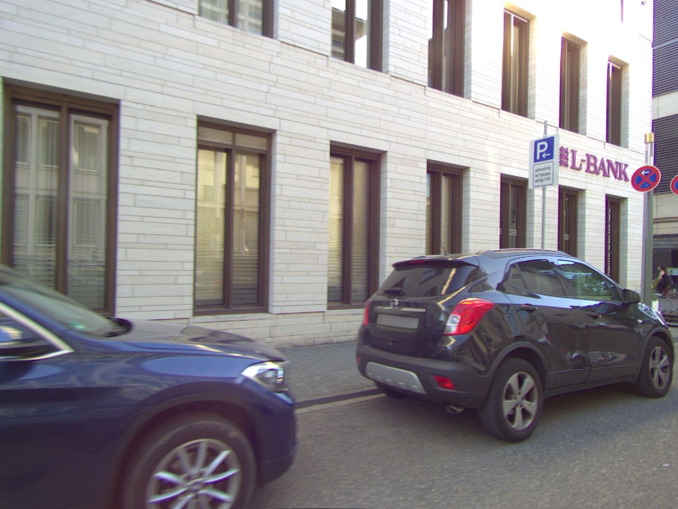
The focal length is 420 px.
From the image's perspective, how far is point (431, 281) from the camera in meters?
3.89

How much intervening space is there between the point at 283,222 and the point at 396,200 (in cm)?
256

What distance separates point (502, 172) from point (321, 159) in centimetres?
524

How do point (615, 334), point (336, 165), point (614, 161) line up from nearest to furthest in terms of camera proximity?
1. point (615, 334)
2. point (336, 165)
3. point (614, 161)

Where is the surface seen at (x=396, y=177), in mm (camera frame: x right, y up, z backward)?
(1167, 1493, -8519)

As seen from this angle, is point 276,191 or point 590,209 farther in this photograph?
point 590,209

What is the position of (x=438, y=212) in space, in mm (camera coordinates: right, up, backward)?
(2239, 911, -9532)

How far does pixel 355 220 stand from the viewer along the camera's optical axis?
862 centimetres

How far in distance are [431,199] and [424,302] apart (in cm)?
607

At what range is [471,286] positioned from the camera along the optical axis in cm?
372

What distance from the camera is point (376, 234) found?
27.9 feet

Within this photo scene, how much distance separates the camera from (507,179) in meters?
10.9

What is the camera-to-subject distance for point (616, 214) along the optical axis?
13.7m

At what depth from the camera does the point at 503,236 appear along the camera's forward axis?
10.8 meters

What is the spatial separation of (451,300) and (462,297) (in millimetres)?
148

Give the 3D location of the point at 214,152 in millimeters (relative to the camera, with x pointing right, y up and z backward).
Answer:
(-2089, 1641, -6933)

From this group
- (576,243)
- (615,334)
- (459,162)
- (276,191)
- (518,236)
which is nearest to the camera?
(615,334)

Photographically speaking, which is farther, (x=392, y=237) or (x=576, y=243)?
(x=576, y=243)

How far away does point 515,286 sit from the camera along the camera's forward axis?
3.93m

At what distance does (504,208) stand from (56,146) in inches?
379

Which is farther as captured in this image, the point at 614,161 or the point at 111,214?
the point at 614,161

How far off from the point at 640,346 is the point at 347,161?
5.46m

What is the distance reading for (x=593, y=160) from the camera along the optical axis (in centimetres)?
1248
